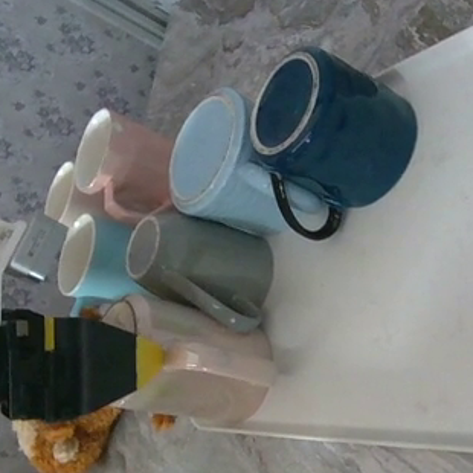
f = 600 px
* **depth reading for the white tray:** 0.359 m
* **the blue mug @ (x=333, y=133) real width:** 0.110 m
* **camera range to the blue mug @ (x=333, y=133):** 0.378 m
